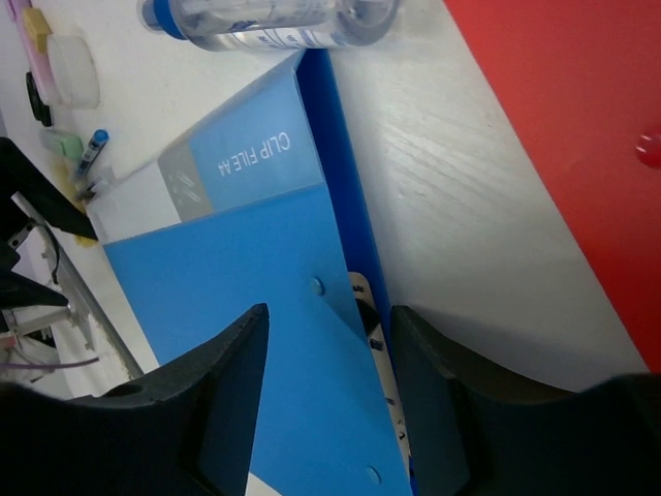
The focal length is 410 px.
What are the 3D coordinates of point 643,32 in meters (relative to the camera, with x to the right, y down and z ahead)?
(0.059, -0.042, 0.077)

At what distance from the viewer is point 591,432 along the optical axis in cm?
3.9

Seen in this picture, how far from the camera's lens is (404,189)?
132 millimetres

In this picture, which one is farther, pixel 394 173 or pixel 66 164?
pixel 66 164

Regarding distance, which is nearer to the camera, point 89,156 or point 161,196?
point 161,196

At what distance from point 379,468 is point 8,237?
1.334ft

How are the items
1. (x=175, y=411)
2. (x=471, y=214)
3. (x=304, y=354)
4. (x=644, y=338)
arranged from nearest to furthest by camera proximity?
(x=175, y=411) < (x=644, y=338) < (x=471, y=214) < (x=304, y=354)

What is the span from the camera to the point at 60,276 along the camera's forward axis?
25.36 inches

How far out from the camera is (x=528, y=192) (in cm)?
10.4

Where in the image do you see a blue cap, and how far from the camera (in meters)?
[167,18], 0.156 meters

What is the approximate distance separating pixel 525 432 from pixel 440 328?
0.090m

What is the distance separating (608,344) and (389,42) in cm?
10.2

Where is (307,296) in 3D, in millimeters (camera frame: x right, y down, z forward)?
(-12, 18, 167)

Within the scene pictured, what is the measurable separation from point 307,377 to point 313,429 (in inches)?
1.33

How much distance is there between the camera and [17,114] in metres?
0.569

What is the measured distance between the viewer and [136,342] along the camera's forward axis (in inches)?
18.06

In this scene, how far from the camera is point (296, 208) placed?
0.151 m

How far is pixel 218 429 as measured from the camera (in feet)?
0.264
